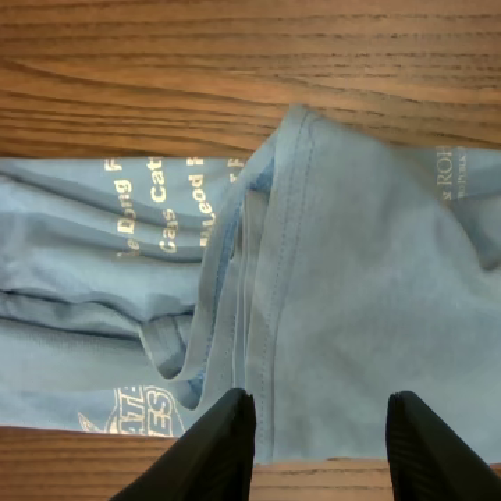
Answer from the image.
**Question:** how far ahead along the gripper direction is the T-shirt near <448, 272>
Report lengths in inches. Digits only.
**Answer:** 3.8

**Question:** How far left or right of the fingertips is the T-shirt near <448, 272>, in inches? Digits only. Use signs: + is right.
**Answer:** +2.1

